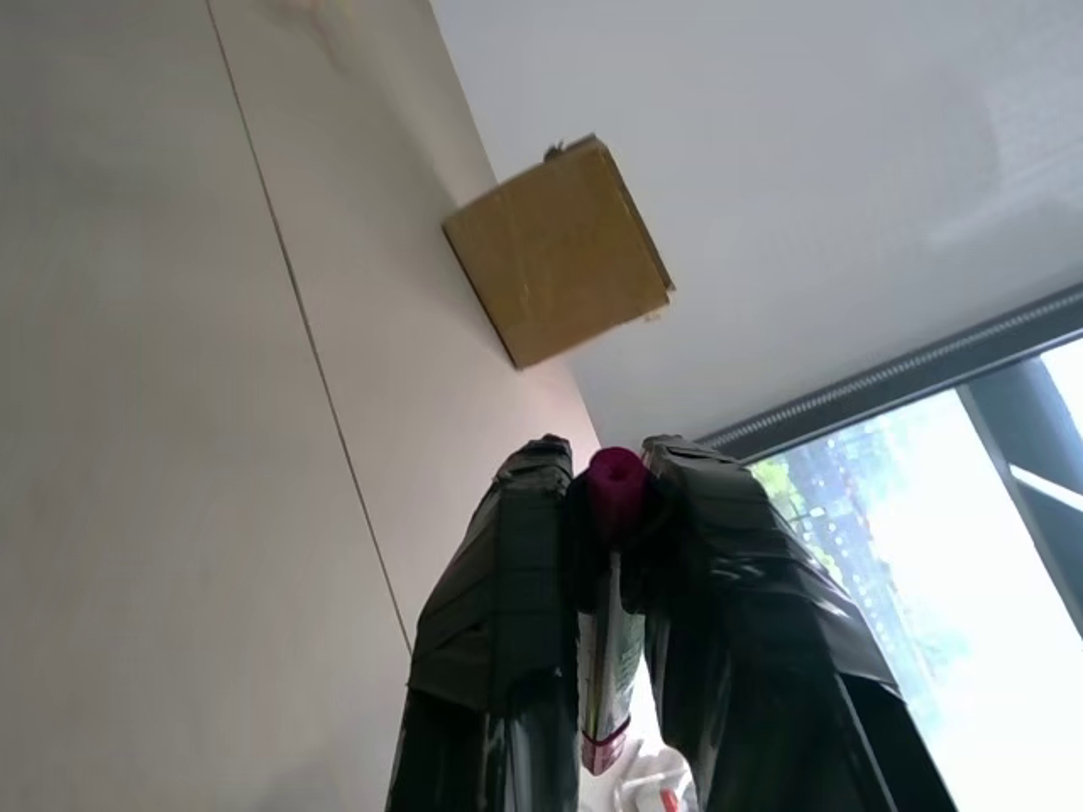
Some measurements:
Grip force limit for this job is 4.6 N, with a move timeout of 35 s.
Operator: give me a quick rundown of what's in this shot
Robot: A black-taped gripper holds a slender item with a dark pink end, with a brown cardboard box on a pale surface beyond it and a bright window off to the right.
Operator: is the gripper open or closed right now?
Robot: Mostly closed, holding something
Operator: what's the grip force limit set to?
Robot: The grip force limit is 4.6 N.
Operator: I'd like the distance from the camera to the thing at (613, 491). Answer in cm.
Robot: Approximately 7.7 centimeters.
Operator: How long is the thing at (613, 491), measured along its longest visible side, in cm?
Robot: 1.1 centimeters end to end.
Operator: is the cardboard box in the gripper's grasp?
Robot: No, it's out beyond the fingers
